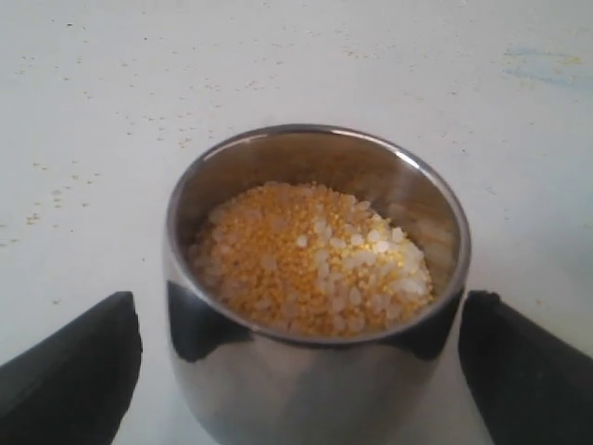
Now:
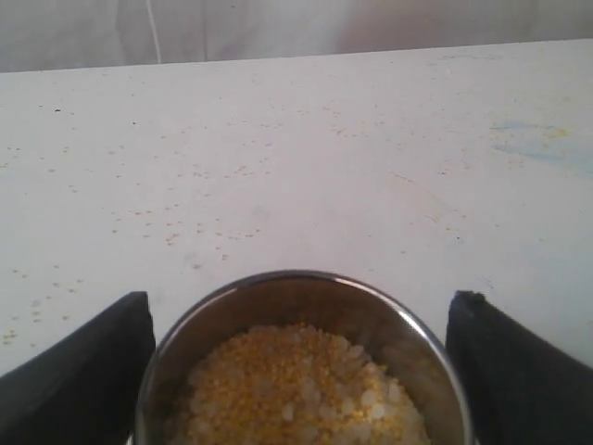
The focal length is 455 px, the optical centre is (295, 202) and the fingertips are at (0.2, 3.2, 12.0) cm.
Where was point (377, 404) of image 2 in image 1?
[382, 241]
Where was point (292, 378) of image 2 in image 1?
[305, 218]
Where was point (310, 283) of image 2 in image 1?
[316, 139]
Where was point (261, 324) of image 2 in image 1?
[275, 181]
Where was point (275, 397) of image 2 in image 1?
[290, 230]
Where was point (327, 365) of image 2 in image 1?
[336, 212]
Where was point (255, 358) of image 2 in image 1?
[270, 203]
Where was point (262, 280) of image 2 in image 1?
[273, 132]
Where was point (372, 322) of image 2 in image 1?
[380, 184]
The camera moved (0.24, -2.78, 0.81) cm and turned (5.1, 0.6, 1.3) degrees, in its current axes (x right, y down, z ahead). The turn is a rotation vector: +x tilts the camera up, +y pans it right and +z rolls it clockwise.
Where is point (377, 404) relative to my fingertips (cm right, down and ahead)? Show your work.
Same point in image 1: (382, 241)
Lens distortion: small
With the camera's turn undone = (382, 241) rotated by (-5.1, -0.6, -1.3) degrees = (379, 280)
Parallax in y = 280 - 404 = -124 px
Pixels from centre = 280 - 202 = 78 px
Depth = (focal length · move down - pixels from centre · move ahead) / parallax = (455 · (-2.78) - 78 · 0.81) / (-124) = (-1264.9 - 63.18) / (-124) = -1328.08 / (-124) = 10.7 cm
Right of the camera = (x - centre x) · depth / focal length = (377 - 295) · 10.7 / 455 = 1.9 cm
Down from the camera = (y - centre y) · depth / focal length = (404 - 202) · 10.7 / 455 = 4.8 cm
From the fingertips = (right, down, depth) - fingertips = (1.9, 4.8, 10.7) - (0.2, 3.2, 12.0) = (1.7, 1.6, -1.3) cm
Between the fingers? yes
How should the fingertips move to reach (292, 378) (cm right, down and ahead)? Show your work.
Same point in image 1: (305, 218)
Lens distortion: small
With the camera's turn undone = (305, 218) rotated by (-5.1, -0.6, -1.3) degrees = (301, 259)
Parallax in y = 259 - 378 = -119 px
Pixels from centre = 259 - 202 = 57 px
Depth = (focal length · move down - pixels from centre · move ahead) / parallax = (455 · (-2.78) - 57 · 0.81) / (-119) = (-1264.9 - 46.17) / (-119) = -1311.07 / (-119) = 11.0 cm
Right of the camera = (x - centre x) · depth / focal length = (292 - 295) · 11.0 / 455 = -0.1 cm
Down from the camera = (y - centre y) · depth / focal length = (378 - 202) · 11.0 / 455 = 4.3 cm
From the fingertips = (right, down, depth) - fingertips = (-0.1, 4.3, 11.0) - (0.2, 3.2, 12.0) = (-0.3, 1.1, -1.0) cm
Between the fingers? yes
